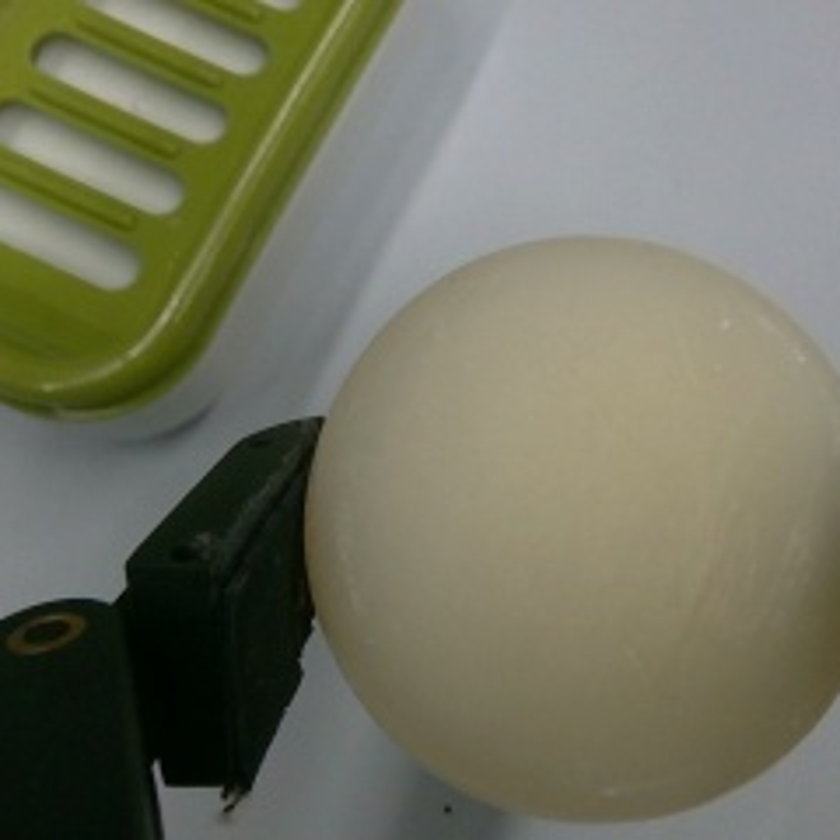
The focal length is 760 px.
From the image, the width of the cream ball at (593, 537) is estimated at 61 mm.
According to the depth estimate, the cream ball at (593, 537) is 75 mm from the camera.
